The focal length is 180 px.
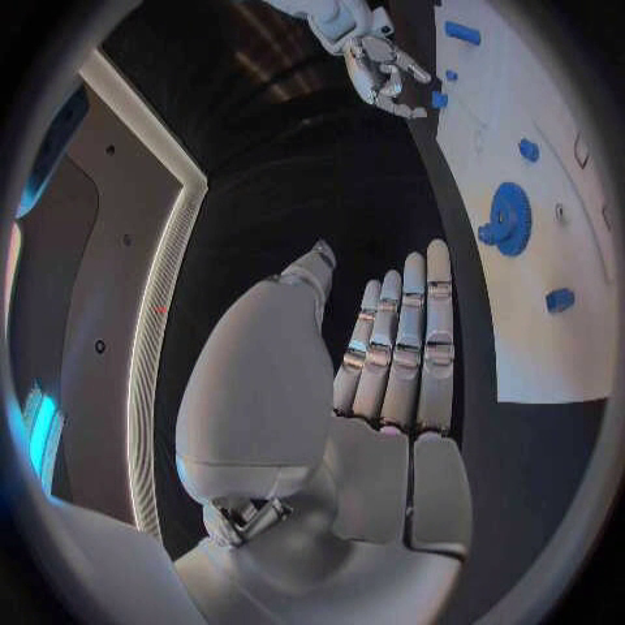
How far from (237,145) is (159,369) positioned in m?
1.55

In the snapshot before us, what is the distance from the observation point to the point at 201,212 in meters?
1.25

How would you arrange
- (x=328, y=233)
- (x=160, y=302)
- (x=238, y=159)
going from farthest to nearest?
(x=238, y=159) > (x=160, y=302) > (x=328, y=233)

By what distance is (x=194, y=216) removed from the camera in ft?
4.13

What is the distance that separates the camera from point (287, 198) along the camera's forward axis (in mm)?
884

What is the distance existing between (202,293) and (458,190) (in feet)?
3.78

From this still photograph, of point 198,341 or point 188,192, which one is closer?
point 198,341

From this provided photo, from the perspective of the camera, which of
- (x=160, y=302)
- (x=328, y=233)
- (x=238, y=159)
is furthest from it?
(x=238, y=159)

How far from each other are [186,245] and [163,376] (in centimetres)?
83.7

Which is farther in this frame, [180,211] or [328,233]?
[180,211]

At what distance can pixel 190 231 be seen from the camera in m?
1.21

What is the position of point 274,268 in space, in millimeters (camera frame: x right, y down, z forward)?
(-189, -160, 775)

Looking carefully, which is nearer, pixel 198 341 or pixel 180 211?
pixel 198 341

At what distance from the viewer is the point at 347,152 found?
83.8 centimetres

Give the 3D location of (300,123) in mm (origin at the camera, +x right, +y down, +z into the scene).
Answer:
(-118, -1141, 1028)

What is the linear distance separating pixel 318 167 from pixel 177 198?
127.1 centimetres

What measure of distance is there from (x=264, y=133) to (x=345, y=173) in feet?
2.85

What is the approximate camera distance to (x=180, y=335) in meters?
0.89

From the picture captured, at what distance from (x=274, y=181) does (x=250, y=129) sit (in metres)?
0.60

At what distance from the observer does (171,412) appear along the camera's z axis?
76.6cm

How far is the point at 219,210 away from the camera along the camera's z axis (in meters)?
1.13

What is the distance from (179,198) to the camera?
45.45 inches

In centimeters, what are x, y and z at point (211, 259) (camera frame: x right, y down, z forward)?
(-65.3, -26.7, 97.4)
